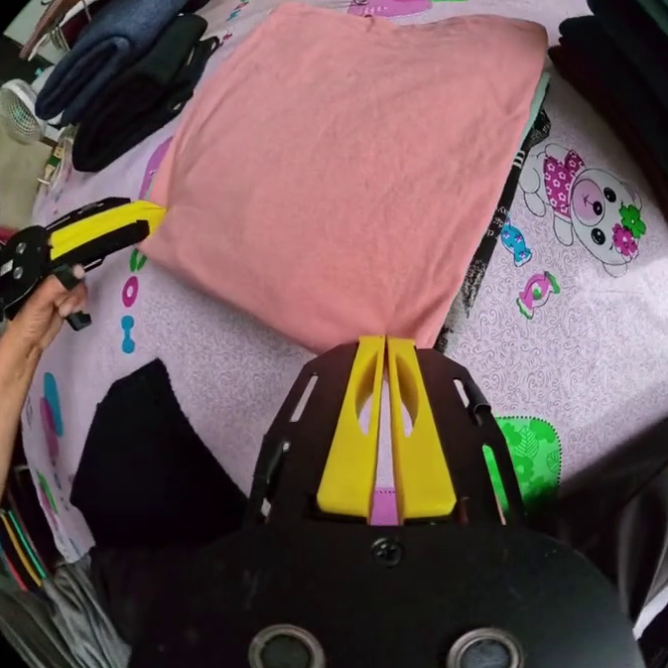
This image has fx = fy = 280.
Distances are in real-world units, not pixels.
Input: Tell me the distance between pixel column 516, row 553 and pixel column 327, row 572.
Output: approx. 3.8 cm
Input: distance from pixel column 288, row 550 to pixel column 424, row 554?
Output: approx. 2.7 cm
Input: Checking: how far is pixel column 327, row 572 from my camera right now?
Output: approx. 4.2 cm
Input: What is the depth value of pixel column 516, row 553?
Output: approx. 3.7 cm
